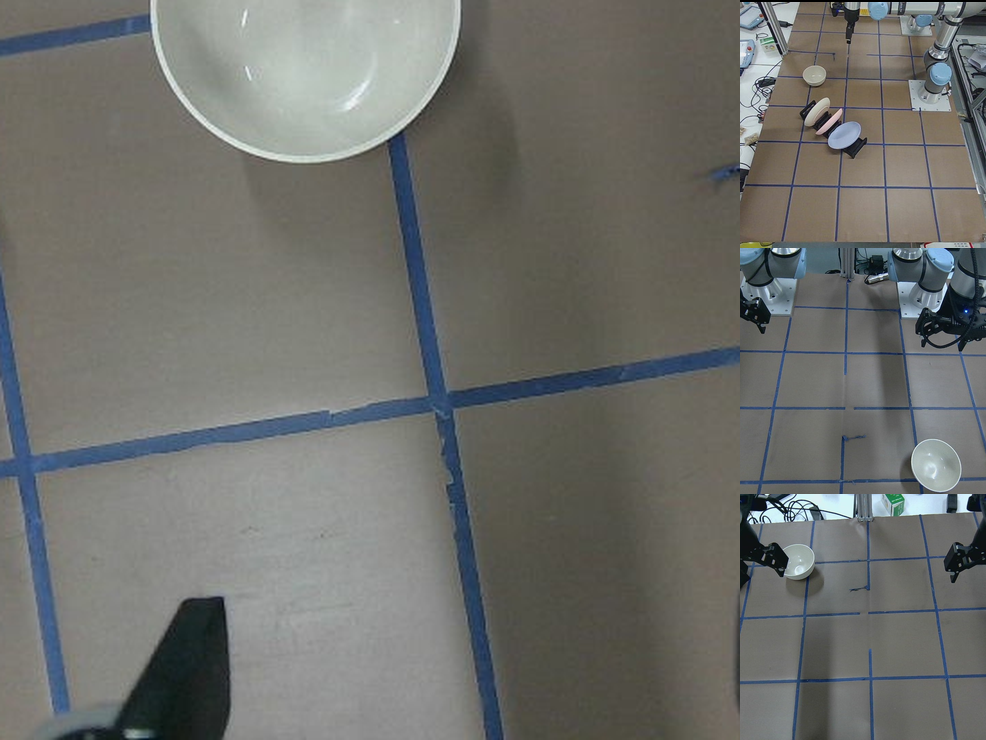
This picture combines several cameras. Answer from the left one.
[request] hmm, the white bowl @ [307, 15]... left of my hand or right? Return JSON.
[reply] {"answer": "left"}
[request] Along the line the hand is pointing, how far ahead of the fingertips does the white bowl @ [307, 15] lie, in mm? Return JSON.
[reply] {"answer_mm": 322}
